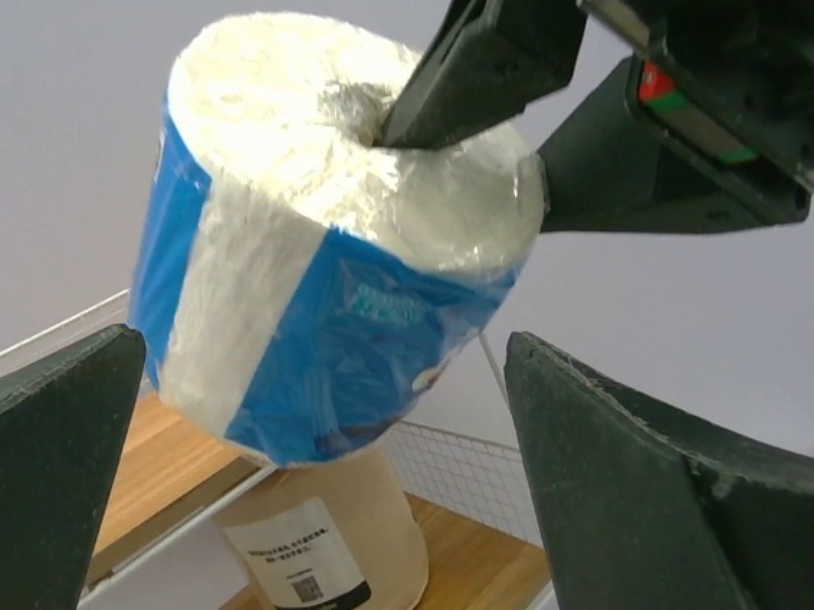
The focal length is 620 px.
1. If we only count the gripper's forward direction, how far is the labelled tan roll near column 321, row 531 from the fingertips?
2.1 centimeters along the approach axis.
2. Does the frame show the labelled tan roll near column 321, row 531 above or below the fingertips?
In the frame, the labelled tan roll near column 321, row 531 is below the fingertips.
